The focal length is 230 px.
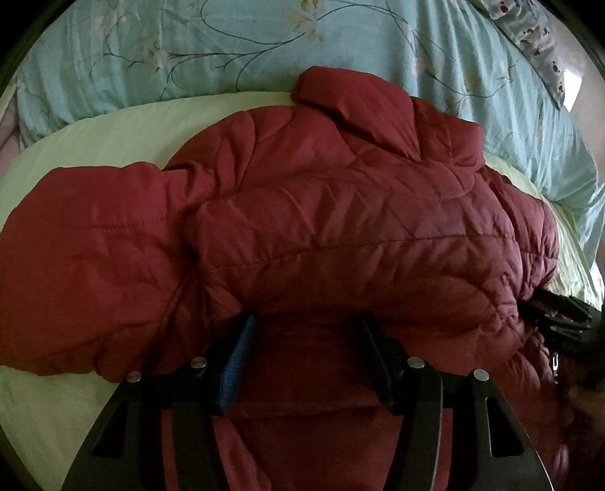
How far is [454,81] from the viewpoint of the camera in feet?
0.859

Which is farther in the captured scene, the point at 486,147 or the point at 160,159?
the point at 486,147

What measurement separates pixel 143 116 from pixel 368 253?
1.069 feet

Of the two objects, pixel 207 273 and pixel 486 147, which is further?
pixel 486 147

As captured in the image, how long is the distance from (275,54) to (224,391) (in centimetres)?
36.2

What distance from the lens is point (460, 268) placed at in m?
0.118

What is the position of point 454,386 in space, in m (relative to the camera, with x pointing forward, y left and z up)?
(0.062, -0.054, -0.048)

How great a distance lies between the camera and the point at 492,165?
1.137 feet

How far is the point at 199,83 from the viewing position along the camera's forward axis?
0.250 metres

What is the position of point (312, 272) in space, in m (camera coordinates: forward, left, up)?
(0.112, -0.004, -0.009)

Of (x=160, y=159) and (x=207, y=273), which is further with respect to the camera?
(x=160, y=159)

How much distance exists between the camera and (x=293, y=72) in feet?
0.858

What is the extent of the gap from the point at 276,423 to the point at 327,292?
0.069 meters

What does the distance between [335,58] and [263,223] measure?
0.987 ft

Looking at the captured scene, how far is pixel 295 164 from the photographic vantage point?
158mm

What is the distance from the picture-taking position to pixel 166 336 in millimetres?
106

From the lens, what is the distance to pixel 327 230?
0.115 metres

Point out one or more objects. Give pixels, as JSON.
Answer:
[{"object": "dark red quilted jacket", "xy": [340, 227]}, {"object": "light blue floral quilt", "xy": [227, 49]}, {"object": "patterned pillow", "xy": [537, 42]}, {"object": "pale green sheet", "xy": [114, 132]}]
